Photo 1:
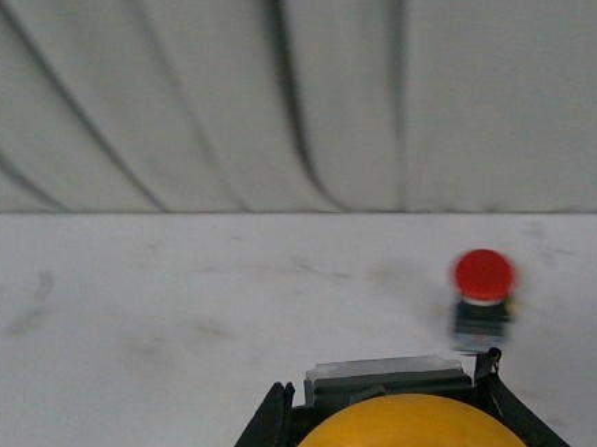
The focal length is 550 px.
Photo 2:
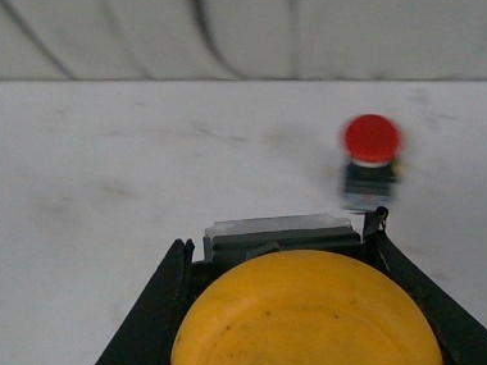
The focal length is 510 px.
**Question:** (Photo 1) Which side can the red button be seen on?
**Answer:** right

